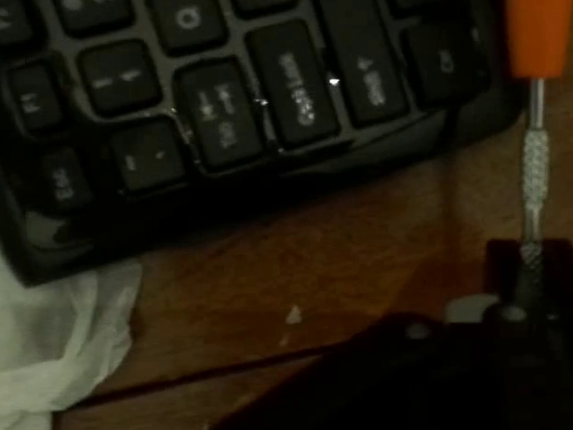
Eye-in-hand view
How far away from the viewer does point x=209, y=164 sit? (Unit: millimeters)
168 millimetres
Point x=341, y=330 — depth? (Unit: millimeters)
196 millimetres
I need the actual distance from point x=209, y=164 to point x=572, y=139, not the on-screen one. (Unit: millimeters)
108 millimetres
